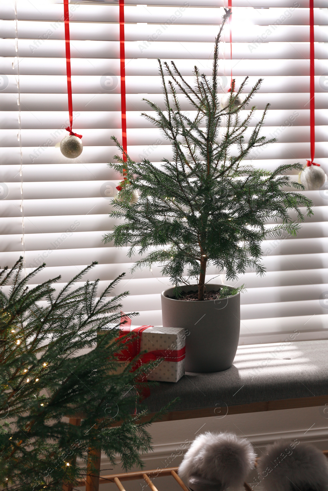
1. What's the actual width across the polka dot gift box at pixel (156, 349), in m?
0.17 metres
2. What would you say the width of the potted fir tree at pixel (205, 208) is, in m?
0.47 metres
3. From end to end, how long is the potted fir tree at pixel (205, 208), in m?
0.86 metres
